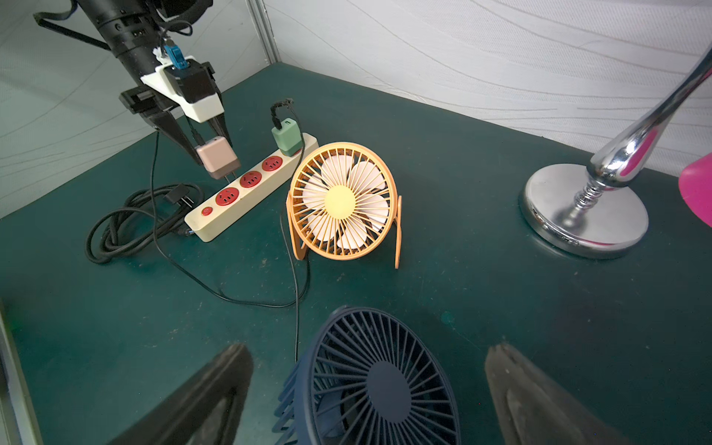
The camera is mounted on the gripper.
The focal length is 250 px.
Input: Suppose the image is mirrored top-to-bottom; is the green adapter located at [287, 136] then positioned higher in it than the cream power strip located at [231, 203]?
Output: no
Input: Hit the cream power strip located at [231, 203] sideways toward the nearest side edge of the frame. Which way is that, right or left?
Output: left
